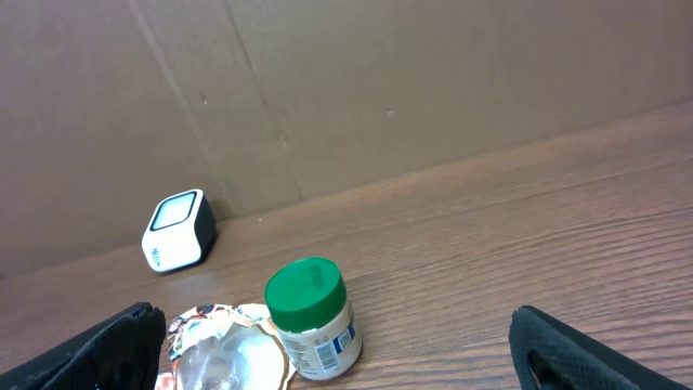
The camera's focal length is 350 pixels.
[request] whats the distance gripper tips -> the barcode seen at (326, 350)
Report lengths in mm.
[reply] 207 millimetres.
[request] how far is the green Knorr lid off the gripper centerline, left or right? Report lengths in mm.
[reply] 32 millimetres left.
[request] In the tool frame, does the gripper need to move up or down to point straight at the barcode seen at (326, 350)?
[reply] Down.
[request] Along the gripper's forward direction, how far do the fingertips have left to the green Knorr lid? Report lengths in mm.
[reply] 152 millimetres.
